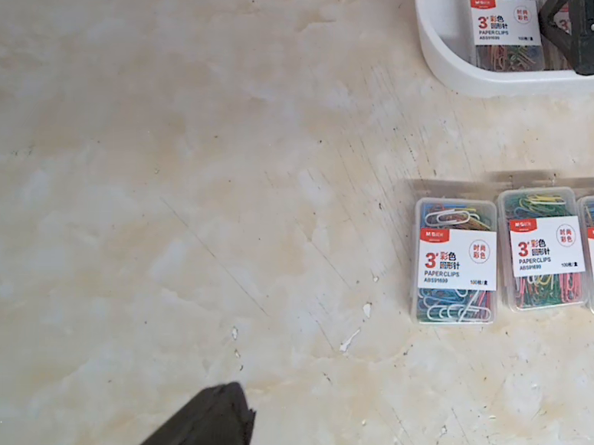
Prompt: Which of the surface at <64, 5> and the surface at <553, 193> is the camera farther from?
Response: The surface at <64, 5> is farther.

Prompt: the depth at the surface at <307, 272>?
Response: 33 centimetres from the camera.

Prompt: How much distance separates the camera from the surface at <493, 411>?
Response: Estimated at 31 centimetres.

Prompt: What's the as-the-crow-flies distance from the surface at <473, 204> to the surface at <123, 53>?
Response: Close to 23 centimetres.

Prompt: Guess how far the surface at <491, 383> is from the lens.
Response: It's about 31 centimetres away.

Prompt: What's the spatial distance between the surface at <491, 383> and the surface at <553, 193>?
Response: Around 12 centimetres, point to point.

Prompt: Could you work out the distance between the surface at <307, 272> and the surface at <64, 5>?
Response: Roughly 21 centimetres.

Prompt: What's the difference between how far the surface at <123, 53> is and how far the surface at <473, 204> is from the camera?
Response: My estimate is 5 centimetres.

